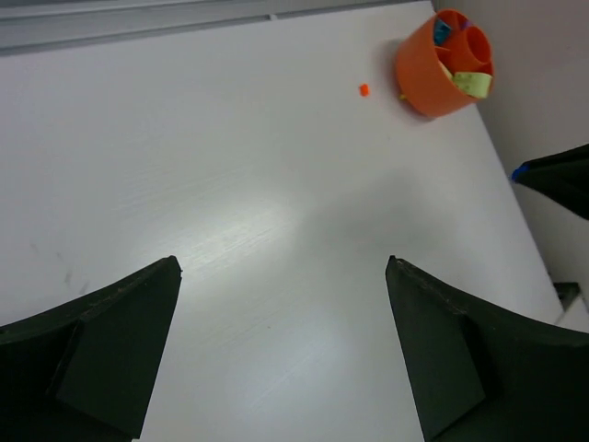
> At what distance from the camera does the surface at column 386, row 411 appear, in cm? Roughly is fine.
48
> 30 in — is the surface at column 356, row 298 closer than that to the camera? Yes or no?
yes
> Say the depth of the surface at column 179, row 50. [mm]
424
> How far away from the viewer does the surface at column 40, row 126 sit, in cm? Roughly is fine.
34
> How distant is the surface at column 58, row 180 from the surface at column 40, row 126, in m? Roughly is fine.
0.05
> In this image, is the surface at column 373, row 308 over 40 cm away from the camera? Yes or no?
yes
